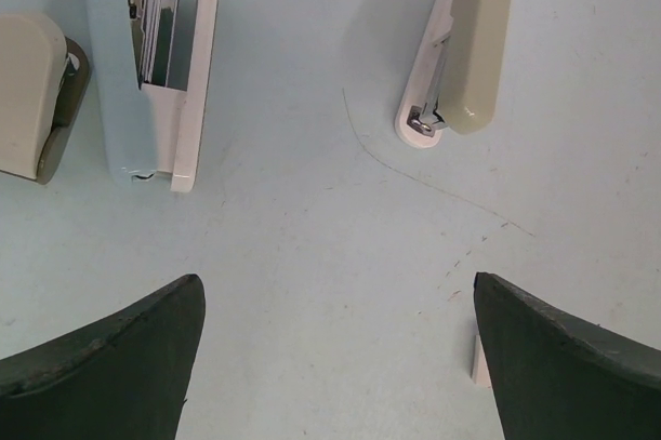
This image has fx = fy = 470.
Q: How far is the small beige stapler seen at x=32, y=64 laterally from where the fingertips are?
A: Measured left/right from the fingertips, the small beige stapler seen at x=32, y=64 sits 10.7cm to the left.
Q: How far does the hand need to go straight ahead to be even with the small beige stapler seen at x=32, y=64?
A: Moving straight along its axis, the tool tip reaches the level of the small beige stapler seen at x=32, y=64 after 6.7cm.
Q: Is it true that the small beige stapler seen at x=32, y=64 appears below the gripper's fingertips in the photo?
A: No.
